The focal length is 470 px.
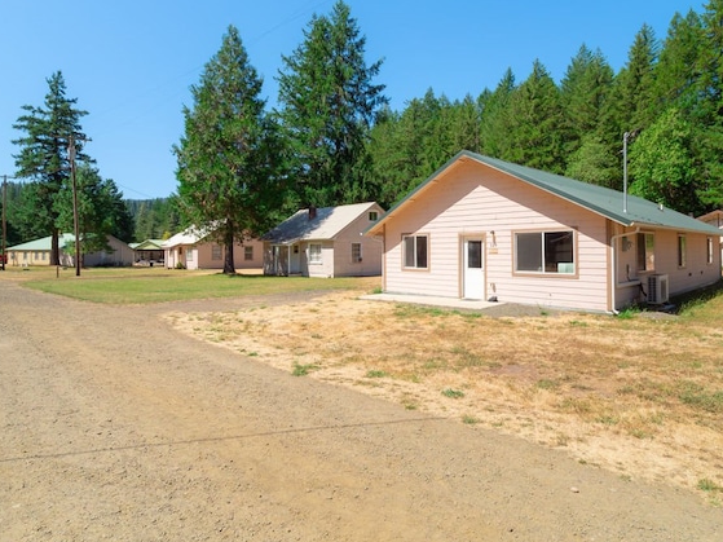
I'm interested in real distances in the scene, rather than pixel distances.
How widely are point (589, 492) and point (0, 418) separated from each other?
596cm

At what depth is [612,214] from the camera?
40.7ft

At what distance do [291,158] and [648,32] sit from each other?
37516mm

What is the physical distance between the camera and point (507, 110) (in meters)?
50.2

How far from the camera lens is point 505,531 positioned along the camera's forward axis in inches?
119

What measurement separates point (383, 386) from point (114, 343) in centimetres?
616

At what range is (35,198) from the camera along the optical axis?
55.0 metres

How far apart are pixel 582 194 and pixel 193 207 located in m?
28.2

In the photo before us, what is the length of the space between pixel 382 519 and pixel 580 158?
139 ft

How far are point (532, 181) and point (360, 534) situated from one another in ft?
42.3

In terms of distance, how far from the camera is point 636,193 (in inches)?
1513

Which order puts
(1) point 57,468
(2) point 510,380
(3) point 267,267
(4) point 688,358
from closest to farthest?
(1) point 57,468
(2) point 510,380
(4) point 688,358
(3) point 267,267

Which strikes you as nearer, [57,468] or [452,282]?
[57,468]

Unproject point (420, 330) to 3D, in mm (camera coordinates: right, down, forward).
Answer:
(1405, 1403, 11011)

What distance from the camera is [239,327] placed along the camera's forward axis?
38.2ft

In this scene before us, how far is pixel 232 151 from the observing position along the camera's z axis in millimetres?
34601

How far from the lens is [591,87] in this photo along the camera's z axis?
4587 centimetres

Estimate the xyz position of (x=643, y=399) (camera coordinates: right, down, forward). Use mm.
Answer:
(3569, 1620, 5881)

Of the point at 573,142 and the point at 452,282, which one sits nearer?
the point at 452,282

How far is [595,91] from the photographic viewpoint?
45.0m

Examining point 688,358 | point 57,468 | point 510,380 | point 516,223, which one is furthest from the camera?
point 516,223

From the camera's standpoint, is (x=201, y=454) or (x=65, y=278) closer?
(x=201, y=454)

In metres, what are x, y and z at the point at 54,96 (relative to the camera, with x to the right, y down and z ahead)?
(-36.89, -21.01, 57.14)
